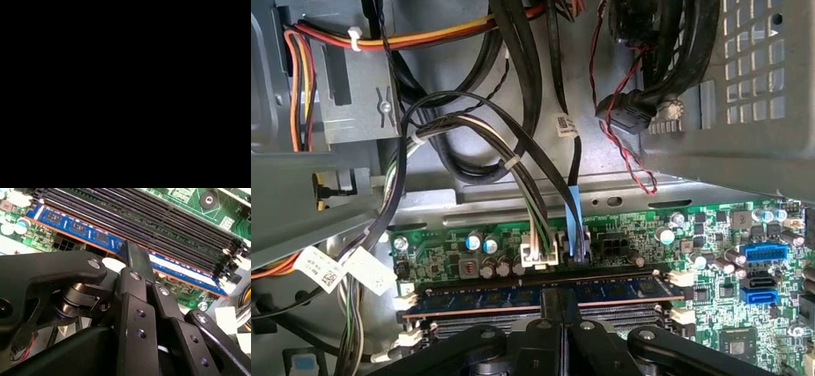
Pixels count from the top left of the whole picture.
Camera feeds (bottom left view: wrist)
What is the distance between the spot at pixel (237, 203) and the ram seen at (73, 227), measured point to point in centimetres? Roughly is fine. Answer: 11 centimetres
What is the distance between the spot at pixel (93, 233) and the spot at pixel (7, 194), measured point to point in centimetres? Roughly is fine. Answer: 6 centimetres
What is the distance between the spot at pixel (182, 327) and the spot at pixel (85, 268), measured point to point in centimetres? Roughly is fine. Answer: 4 centimetres
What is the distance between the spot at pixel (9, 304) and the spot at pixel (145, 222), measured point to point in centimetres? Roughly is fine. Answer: 13 centimetres
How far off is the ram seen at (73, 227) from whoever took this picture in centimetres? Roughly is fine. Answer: 16 centimetres
